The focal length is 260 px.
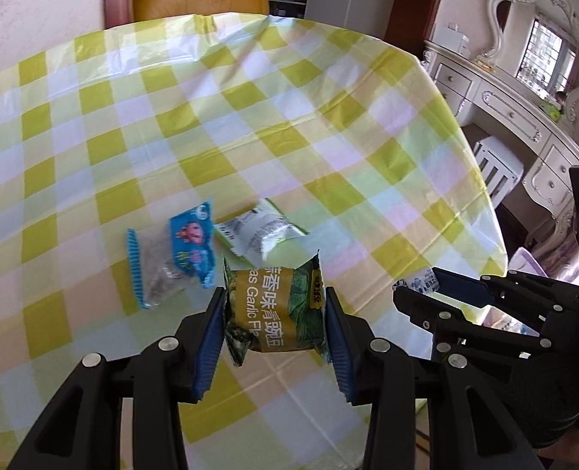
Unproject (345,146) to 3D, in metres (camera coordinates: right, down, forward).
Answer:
(0.081, -0.126, 0.359)

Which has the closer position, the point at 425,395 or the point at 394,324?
the point at 425,395

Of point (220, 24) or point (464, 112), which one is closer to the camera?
point (220, 24)

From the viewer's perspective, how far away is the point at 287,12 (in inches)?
74.75

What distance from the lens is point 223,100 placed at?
366 millimetres

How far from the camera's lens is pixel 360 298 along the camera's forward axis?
0.227 meters

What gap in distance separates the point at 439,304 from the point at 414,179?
0.835 feet

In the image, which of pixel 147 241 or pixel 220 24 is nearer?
pixel 147 241

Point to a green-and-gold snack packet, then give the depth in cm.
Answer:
[275, 313], 10.3 cm

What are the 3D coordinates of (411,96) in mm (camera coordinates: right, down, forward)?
(182, -200, 320)

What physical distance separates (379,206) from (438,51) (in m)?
1.331

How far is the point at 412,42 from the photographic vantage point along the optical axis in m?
1.100

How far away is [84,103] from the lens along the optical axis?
0.932ft

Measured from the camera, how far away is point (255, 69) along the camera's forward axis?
1.278ft

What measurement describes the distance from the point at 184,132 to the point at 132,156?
82mm

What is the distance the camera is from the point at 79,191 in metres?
0.245

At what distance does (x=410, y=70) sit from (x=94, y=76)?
504 mm

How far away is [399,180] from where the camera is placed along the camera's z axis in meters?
0.341
